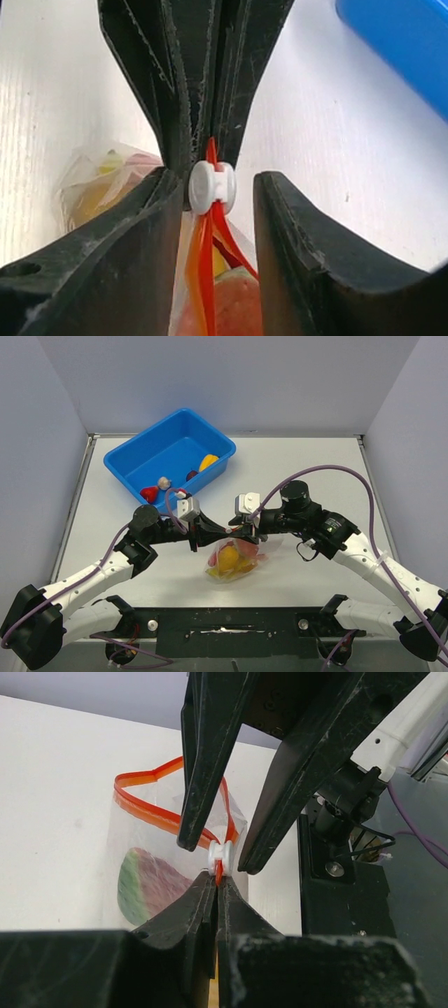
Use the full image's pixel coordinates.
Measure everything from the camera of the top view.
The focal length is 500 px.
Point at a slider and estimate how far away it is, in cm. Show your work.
Position in the image: (211, 185)
Endpoints: (188, 188), (236, 188)
Size in the image = 236 - 188 = 48 px
Actual size: about 1.5 cm
Depth = focal length * actual size / size in the image = 500 * 1.5 / 48 = 15.6 cm
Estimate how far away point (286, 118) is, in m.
0.45
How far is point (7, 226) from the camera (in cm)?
37.0
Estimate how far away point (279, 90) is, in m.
0.46
